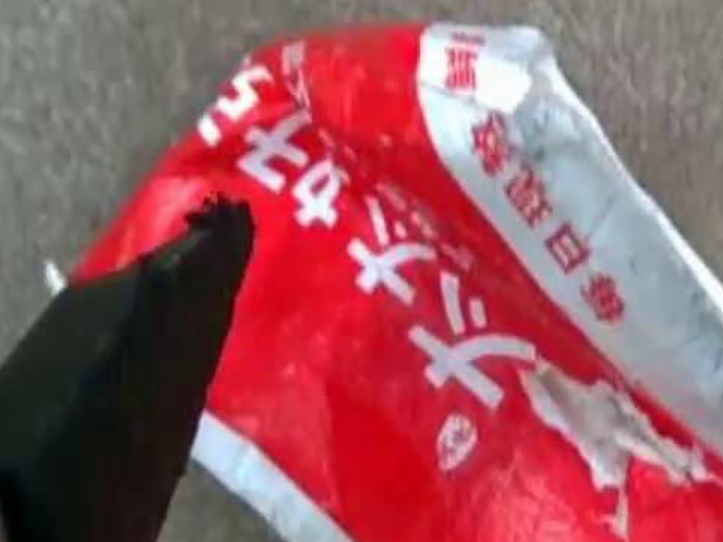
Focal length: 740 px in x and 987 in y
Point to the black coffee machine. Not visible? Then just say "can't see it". can't see it
Is a red-and-white packet visible? (Y/N) Y.
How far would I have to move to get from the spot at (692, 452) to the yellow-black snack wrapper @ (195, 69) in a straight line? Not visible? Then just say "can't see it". can't see it
